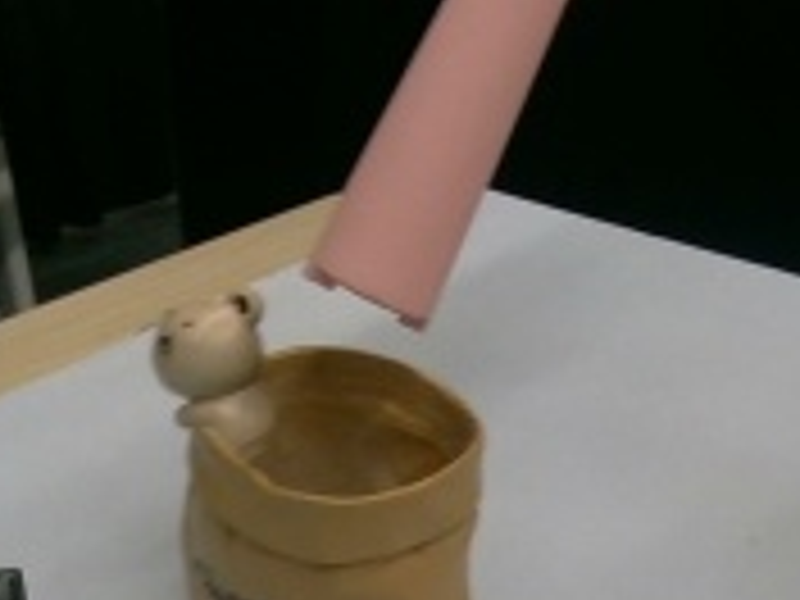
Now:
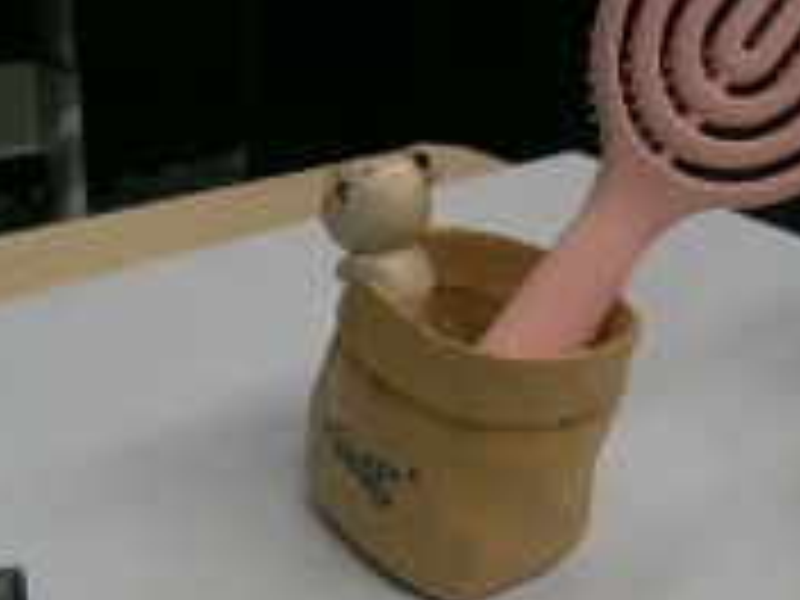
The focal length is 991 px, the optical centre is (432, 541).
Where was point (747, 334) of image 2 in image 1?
[647, 370]
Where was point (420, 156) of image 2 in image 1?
[239, 301]
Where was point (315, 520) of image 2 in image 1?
out of view
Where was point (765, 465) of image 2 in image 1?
[664, 518]
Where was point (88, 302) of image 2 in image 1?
out of view
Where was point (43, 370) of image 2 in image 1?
out of view
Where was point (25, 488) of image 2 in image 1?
out of view
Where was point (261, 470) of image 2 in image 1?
out of view
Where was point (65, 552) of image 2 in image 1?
out of view
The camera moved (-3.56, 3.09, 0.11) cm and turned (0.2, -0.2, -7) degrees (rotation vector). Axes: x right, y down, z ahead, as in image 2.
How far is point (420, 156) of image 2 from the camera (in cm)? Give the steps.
In image 1: (239, 301)
Lens distortion: small
Corrected for the turn = (239, 301) rotated by (-0.2, 0.2, 7) degrees = (273, 283)
Disparity in x = 273 - 420 = -147 px
Pixels from centre = 273 - 432 = -159 px
Depth = (focal length * move right - pixels from centre * move ahead) / disparity = (991 * (-3.56) - (-159) * 0.11) / (-147) = (-3527.96 - (-17.49)) / (-147) = -3510.47 / (-147) = 23.9 cm
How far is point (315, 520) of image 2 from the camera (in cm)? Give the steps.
In image 1: out of view, so can't triangulate
Depth ~ 29.2 cm
